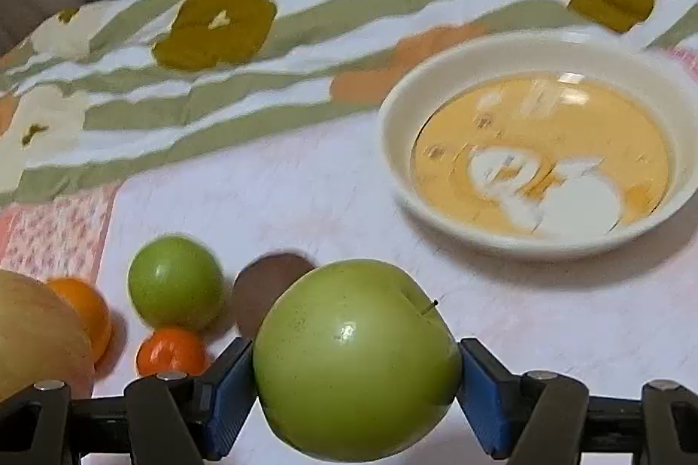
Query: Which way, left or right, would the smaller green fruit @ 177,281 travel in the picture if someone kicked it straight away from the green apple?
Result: Left
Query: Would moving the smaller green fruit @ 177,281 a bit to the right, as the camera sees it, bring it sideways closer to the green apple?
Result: Yes
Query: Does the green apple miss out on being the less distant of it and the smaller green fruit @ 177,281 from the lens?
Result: No
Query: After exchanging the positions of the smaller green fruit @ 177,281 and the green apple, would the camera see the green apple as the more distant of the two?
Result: Yes
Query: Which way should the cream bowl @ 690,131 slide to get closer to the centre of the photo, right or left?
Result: Left
